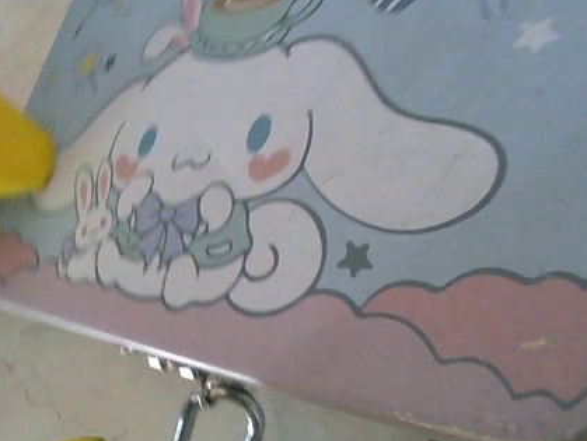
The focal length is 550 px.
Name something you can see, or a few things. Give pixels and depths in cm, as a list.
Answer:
- pale blue cartoon tin (449, 87): 8.8 cm

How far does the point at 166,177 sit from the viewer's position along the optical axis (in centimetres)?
11.9

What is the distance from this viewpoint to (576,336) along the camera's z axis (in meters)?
0.067

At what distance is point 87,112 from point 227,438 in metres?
0.108

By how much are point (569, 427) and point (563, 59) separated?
0.163 ft

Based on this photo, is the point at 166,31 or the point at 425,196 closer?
the point at 425,196

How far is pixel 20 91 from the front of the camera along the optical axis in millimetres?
377

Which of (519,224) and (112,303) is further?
(112,303)

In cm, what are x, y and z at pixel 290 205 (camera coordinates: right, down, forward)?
(-0.1, -0.3, 9.7)

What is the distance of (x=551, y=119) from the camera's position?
0.256 feet

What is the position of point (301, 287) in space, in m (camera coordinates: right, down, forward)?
(0.001, 0.011, 0.089)

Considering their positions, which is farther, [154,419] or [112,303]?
[154,419]

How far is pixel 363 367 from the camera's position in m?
0.078

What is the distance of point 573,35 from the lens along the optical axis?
81 mm

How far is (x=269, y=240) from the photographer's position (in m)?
0.096

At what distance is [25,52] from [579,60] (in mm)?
411

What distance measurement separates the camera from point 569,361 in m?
0.066

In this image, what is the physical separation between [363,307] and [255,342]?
0.020m
